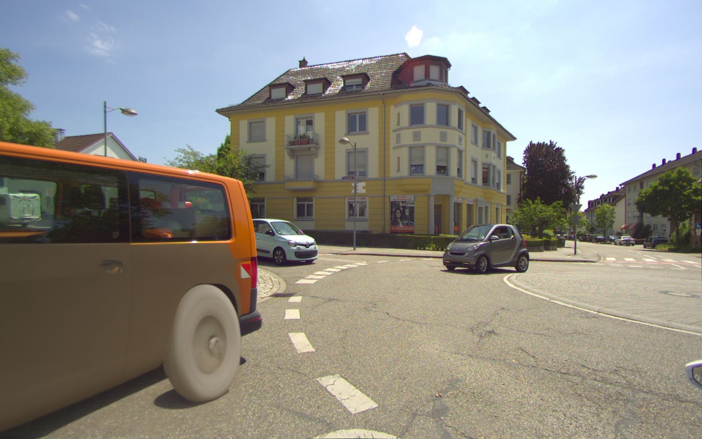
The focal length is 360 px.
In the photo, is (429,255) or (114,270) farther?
(429,255)

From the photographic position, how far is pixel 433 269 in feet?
37.4

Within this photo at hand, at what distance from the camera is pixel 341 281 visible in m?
9.01

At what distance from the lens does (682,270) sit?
14.1 metres

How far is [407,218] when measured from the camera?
27.7 metres

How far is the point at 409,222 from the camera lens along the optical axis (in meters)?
27.7

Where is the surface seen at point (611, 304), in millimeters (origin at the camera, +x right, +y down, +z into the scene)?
(4573, 1402, 6393)

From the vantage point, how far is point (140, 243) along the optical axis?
9.58 feet

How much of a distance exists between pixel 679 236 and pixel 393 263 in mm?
51427

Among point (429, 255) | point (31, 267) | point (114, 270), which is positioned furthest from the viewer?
point (429, 255)

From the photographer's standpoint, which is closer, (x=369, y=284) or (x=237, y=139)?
(x=369, y=284)

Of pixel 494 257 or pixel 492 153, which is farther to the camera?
pixel 492 153

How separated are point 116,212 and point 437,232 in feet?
73.8

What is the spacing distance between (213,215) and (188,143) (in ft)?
88.0

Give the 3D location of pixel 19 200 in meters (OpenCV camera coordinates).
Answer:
(-2.18, -0.14, 2.35)

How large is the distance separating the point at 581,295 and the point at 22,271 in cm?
840

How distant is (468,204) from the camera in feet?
106

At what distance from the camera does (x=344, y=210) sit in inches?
1138

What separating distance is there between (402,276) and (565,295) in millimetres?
3945

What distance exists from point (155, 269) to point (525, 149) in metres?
55.7

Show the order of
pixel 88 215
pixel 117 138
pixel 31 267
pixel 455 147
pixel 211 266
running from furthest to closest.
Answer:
pixel 117 138
pixel 455 147
pixel 88 215
pixel 211 266
pixel 31 267

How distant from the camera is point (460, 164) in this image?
28.1 meters

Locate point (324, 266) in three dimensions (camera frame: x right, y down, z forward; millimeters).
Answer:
(-952, 1400, 11796)
